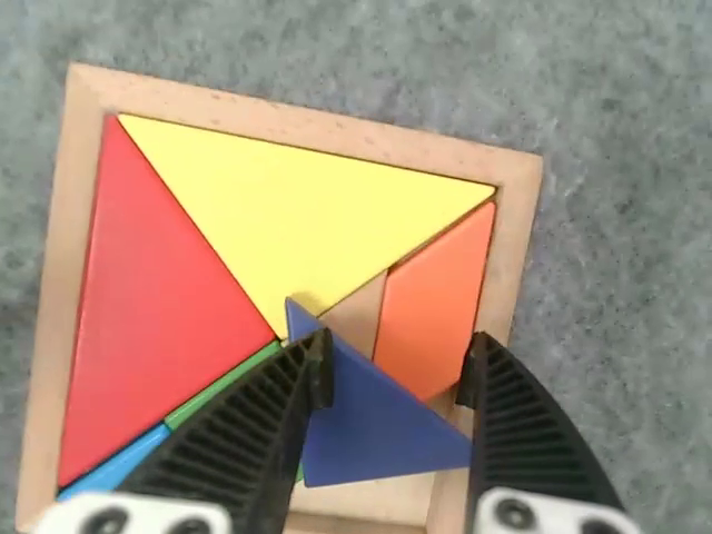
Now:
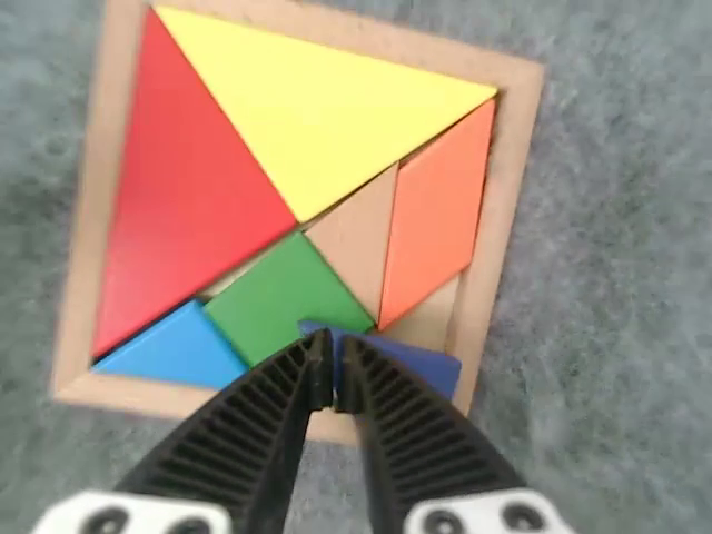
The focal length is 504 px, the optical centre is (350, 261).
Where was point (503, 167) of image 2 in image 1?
[501, 269]
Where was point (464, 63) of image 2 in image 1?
[456, 156]
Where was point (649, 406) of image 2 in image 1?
[663, 511]
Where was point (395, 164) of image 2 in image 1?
[384, 271]
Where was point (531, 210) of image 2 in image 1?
[532, 308]
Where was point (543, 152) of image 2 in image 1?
[545, 246]
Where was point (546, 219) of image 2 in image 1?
[550, 317]
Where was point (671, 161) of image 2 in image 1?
[688, 249]
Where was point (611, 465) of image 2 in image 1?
out of view
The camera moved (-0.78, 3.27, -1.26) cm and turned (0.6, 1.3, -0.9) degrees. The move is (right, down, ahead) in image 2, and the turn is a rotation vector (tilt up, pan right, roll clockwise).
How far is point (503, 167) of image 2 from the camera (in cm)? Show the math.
In image 1: (501, 269)
Lens distortion: small
With the camera's turn undone = (501, 269) rotated by (-0.6, -1.3, 0.9) degrees = (488, 276)
Disparity in y = 276 - 167 = 109 px
Pixels from centre = 276 - 261 = 15 px
Depth = (focal length * move down - pixels from centre * move ahead) / disparity = (504 * 3.27 - 15 * (-1.26)) / 109 = (1648.08 - (-18.9)) / 109 = 1666.98 / 109 = 15.3 cm
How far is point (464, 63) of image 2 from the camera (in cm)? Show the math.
In image 1: (456, 156)
Lens distortion: small
With the camera's turn undone = (456, 156) rotated by (-0.6, -1.3, 0.9) degrees = (445, 164)
Disparity in y = 164 - 63 = 101 px
Pixels from centre = 164 - 261 = -97 px
Depth = (focal length * move down - pixels from centre * move ahead) / disparity = (504 * 3.27 - (-97) * (-1.26)) / 101 = (1648.08 - 122.22) / 101 = 1525.86 / 101 = 15.1 cm
